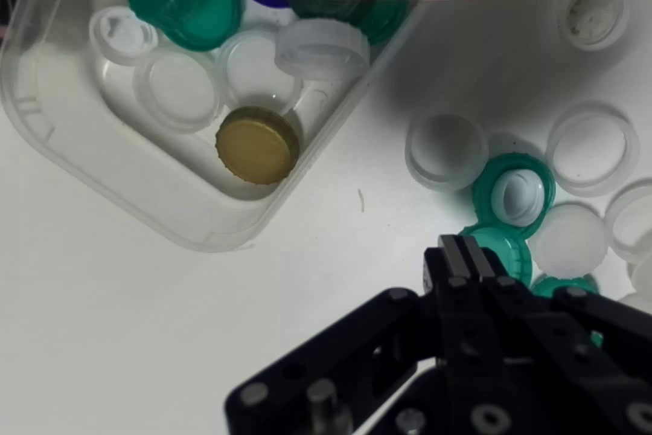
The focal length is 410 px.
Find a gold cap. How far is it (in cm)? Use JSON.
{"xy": [256, 148], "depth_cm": 19.7}
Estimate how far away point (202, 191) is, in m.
0.226
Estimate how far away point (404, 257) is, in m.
0.235
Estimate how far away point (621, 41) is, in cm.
18.5
